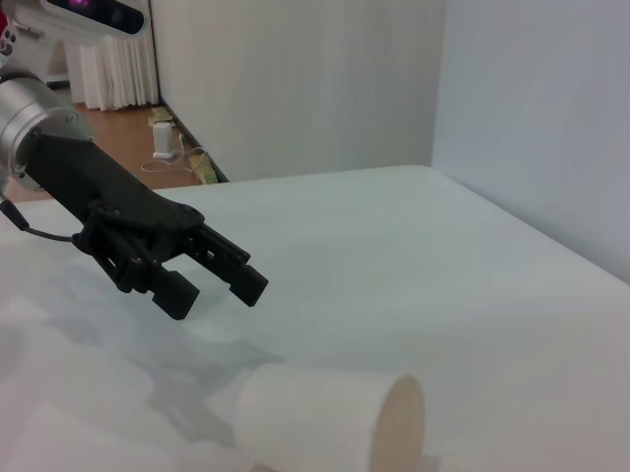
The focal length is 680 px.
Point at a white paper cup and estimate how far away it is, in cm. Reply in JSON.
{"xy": [341, 432], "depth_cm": 30.8}
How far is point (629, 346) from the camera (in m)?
0.469
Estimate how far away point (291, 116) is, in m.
1.535
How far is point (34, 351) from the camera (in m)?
0.440
